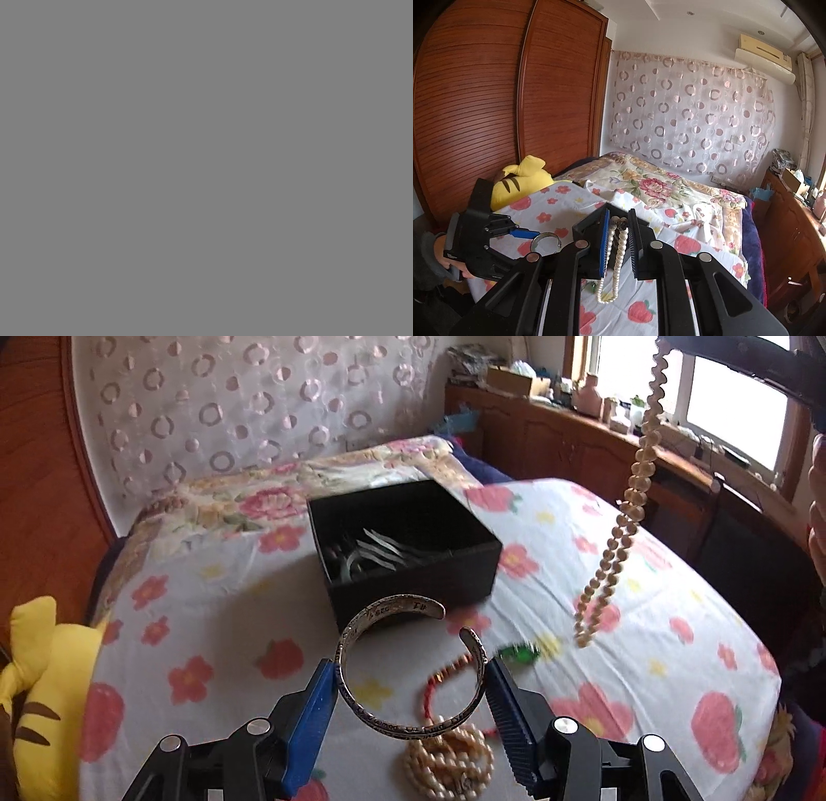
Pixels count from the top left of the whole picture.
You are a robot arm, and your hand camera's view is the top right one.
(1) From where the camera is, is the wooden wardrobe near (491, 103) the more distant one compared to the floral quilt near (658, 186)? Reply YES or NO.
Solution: NO.
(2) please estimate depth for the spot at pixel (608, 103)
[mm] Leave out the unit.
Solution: 2219
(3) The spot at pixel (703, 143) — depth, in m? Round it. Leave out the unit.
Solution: 1.78
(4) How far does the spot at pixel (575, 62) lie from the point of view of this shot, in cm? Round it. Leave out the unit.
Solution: 93
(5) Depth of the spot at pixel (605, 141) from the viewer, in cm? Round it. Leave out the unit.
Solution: 247
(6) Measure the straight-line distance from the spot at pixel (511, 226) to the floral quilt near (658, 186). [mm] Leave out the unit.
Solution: 1080
